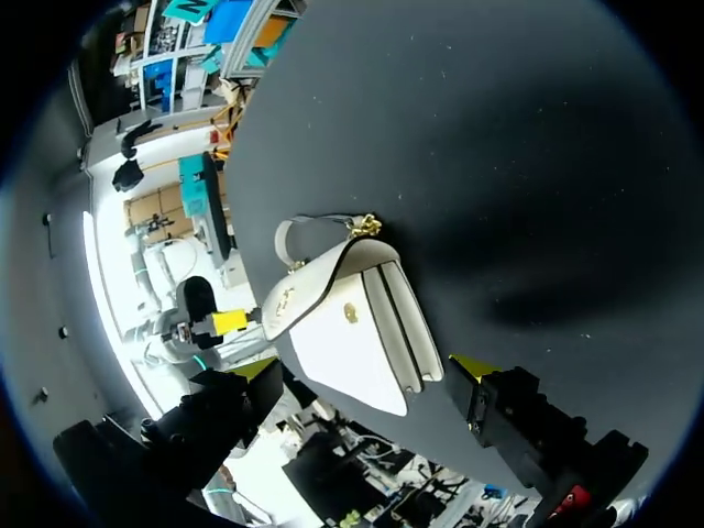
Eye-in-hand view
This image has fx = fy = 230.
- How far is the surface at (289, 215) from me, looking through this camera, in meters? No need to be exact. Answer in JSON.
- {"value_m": 0.32}
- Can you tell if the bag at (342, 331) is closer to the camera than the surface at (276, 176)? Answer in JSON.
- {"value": true}
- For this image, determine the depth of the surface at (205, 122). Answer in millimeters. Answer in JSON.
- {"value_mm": 2219}
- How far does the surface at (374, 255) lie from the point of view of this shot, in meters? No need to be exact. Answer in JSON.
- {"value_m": 0.17}
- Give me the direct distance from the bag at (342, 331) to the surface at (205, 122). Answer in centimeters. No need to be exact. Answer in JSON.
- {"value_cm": 377}
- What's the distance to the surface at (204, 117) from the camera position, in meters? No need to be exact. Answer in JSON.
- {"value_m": 2.18}
